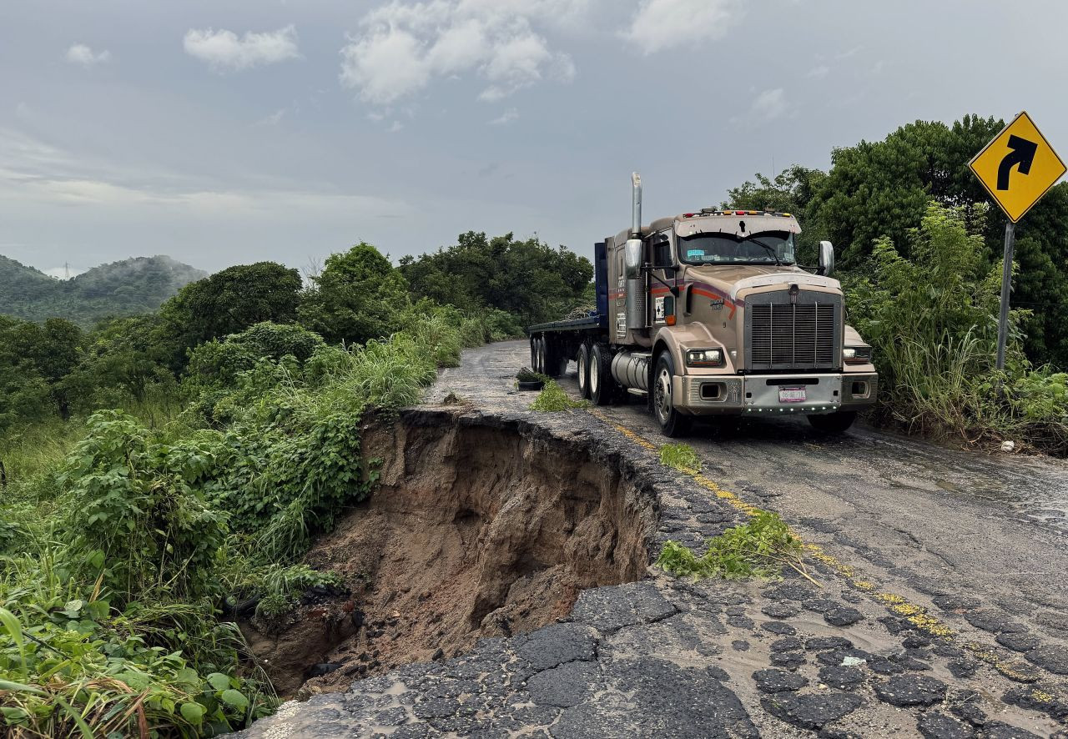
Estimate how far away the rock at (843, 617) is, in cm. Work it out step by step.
Opposite edges: (824, 619), (862, 614)
Real size ≈ 19.3 cm
Apparent size = √((862 − 824)² + (619 − 614)²) = 38 px
Focal length ≈ 710 px
Distance from the camera = focal length × real size / apparent size = 710 × 19.3 / 38 = 360.6 cm
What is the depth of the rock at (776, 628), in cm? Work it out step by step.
Opposite edges: (762, 628), (794, 627)
Real size ≈ 15.7 cm
Apparent size = √((794 − 762)² + (628 − 627)²) = 32 px
Distance from the camera = focal length × real size / apparent size = 710 × 15.7 / 32 = 348.3 cm
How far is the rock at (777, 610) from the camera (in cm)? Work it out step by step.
Opposite edges: (761, 609), (797, 613)
Real size ≈ 19.2 cm
Apparent size = √((797 − 761)² + (613 − 609)²) = 36 px
Distance from the camera = focal length × real size / apparent size = 710 × 19.2 / 36 = 378.7 cm
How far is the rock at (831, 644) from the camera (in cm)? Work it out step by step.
Opposite edges: (805, 643), (851, 642)
Real size ≈ 22.0 cm
Apparent size = √((851 − 805)² + (643 − 642)²) = 46 px
Distance from the camera = focal length × real size / apparent size = 710 × 22.0 / 46 = 339.6 cm
